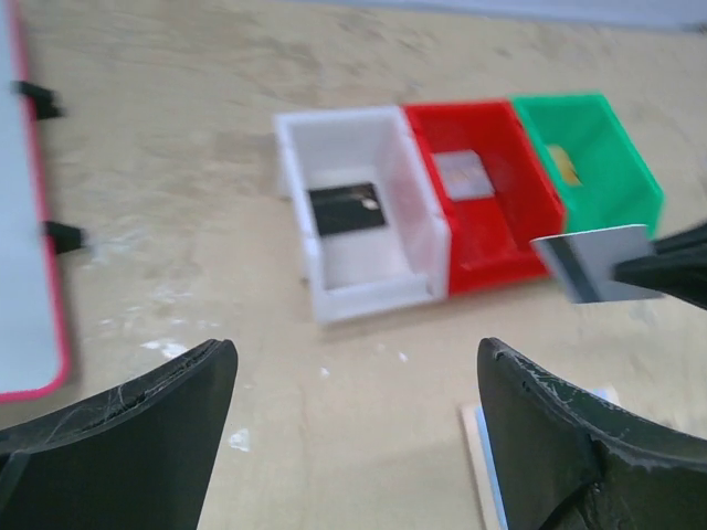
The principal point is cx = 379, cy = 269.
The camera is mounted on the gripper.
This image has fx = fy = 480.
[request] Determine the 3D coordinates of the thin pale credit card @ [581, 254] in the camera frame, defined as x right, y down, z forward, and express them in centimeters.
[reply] [11.1, -0.8, 25.9]
